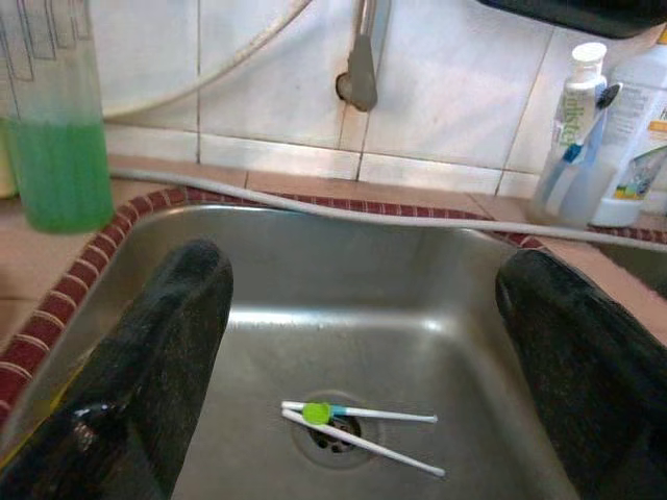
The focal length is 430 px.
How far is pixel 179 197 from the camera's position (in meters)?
0.421

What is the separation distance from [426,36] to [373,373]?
381 mm

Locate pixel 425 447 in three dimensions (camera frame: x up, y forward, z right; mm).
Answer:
(-191, 395, 88)

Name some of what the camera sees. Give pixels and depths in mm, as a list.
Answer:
- white chopsticks [366,445]: 383 mm

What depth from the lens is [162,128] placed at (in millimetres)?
471

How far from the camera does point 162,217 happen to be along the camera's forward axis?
0.398 meters

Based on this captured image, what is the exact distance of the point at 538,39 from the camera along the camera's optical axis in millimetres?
480

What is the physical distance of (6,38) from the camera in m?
0.252

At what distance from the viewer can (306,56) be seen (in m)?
0.455

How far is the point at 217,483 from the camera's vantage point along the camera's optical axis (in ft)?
1.103

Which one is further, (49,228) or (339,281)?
(339,281)

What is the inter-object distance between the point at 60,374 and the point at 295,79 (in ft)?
1.196

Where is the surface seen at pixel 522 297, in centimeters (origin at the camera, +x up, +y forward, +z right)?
(-1.1, 9.0, 4.1)

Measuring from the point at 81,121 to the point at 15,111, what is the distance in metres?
0.037

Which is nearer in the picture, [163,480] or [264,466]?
[163,480]

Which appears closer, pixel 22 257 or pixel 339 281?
pixel 22 257

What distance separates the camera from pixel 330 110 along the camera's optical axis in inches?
19.20

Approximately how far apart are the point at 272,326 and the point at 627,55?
53.5cm
